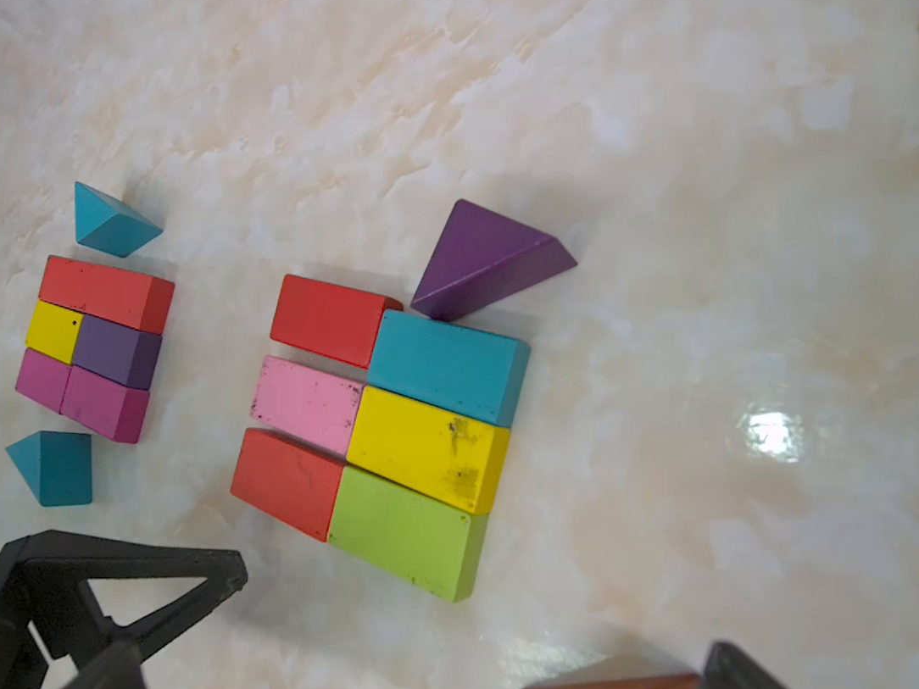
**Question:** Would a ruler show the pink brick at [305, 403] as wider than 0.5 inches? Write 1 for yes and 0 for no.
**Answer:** 1

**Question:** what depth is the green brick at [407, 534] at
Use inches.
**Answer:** 8.4 inches

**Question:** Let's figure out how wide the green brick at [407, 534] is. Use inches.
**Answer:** 1.2 inches

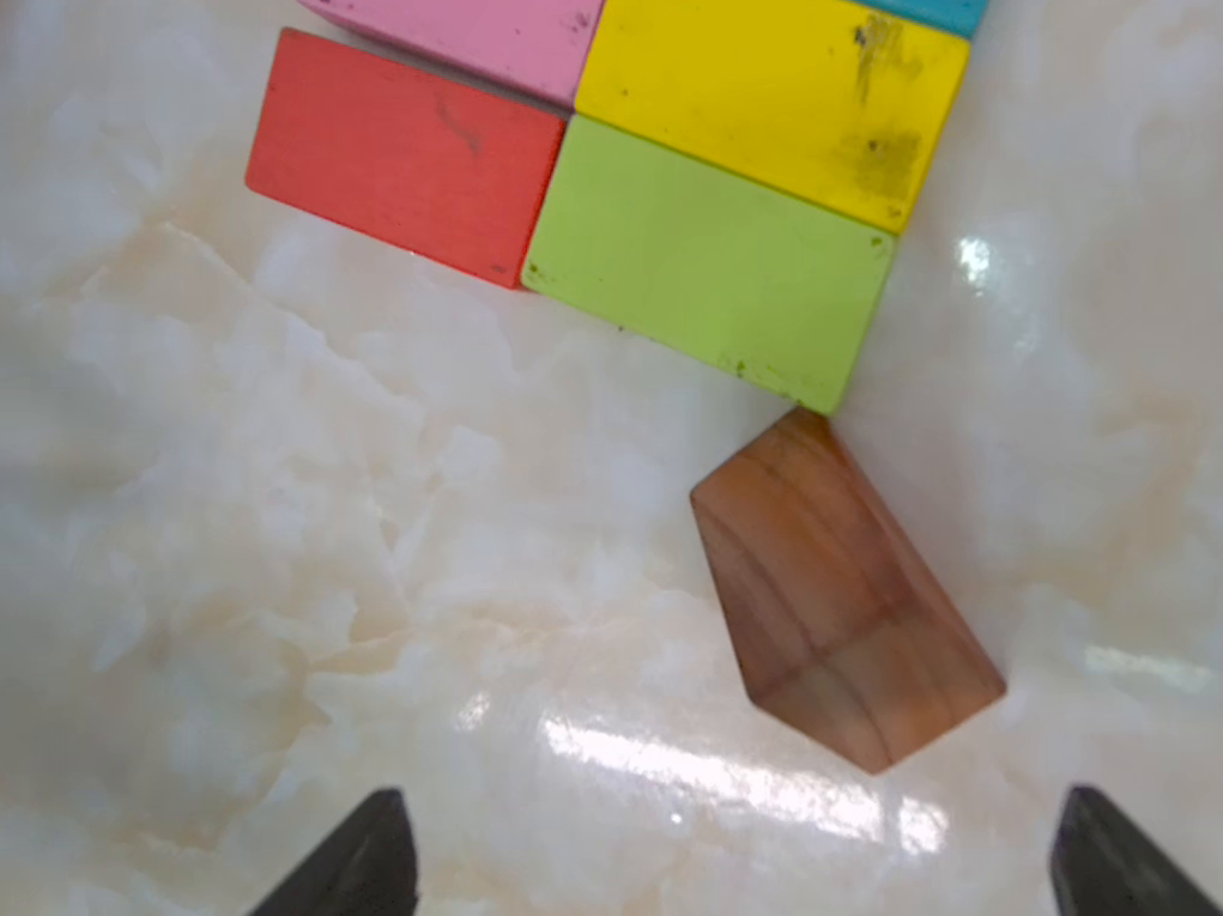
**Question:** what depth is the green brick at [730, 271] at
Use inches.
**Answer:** 5.3 inches

